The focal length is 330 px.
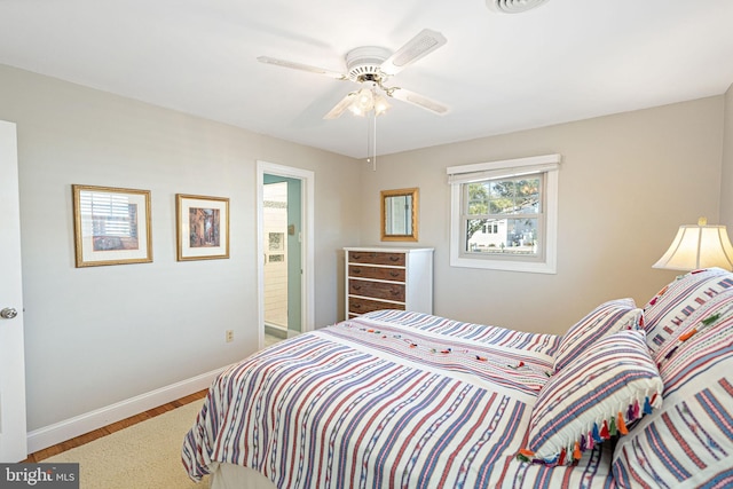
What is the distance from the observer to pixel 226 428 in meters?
1.50

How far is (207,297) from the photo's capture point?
2965 mm

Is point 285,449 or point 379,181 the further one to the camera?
point 379,181

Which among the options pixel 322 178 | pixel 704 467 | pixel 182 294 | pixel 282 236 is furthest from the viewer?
pixel 282 236

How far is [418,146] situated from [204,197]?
230 cm

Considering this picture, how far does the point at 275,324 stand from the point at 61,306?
2.67 metres

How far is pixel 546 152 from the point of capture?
306 cm

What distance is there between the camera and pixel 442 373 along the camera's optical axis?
56.9 inches

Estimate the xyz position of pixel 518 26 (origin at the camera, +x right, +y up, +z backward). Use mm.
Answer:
(730, 1047, -1607)

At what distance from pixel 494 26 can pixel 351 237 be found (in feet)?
9.99

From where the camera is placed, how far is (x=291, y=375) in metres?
1.41

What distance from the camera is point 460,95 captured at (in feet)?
7.94

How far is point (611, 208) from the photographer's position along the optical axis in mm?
2791

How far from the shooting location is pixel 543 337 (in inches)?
77.5

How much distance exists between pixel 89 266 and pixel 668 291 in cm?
340

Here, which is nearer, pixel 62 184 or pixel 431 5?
pixel 431 5

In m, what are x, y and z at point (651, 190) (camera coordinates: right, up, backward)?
(2.25, 0.42, -2.63)

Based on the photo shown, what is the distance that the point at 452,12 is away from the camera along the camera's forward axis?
1503 millimetres

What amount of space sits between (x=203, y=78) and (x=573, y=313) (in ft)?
11.3

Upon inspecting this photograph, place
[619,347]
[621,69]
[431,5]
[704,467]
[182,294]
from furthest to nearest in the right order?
[182,294] → [621,69] → [431,5] → [619,347] → [704,467]

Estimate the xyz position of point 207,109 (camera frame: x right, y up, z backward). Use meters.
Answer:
(-1.28, 1.09, -2.69)

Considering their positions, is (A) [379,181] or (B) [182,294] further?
(A) [379,181]

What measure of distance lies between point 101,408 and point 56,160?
172cm
